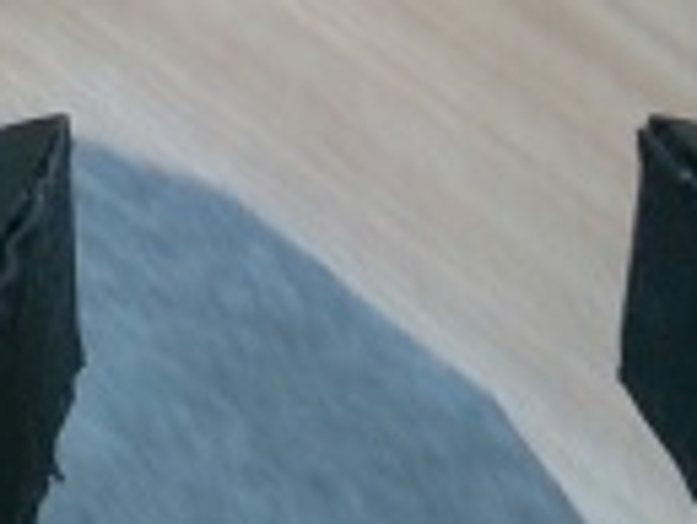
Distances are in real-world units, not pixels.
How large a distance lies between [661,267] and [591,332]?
0.098m

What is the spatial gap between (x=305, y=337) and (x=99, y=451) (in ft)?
0.108

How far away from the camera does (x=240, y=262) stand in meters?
0.173

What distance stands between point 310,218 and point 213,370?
30 mm

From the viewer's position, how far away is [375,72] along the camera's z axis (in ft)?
0.631

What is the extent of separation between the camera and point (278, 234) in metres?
0.175

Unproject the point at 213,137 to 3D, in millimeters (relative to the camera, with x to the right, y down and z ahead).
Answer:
(-22, -20, 185)

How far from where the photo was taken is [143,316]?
17.0 cm

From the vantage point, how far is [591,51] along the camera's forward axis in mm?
199

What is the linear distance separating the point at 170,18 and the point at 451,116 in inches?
1.93

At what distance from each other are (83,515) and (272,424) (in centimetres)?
2.9

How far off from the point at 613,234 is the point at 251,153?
59mm

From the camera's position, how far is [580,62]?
0.198 metres

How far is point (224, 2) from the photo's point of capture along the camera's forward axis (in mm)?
192

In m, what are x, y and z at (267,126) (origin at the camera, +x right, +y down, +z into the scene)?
(-0.013, -0.022, 0.187)

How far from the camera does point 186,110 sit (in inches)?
7.33

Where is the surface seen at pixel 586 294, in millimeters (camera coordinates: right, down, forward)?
(36, 4, 186)

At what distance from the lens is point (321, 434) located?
16.8 cm
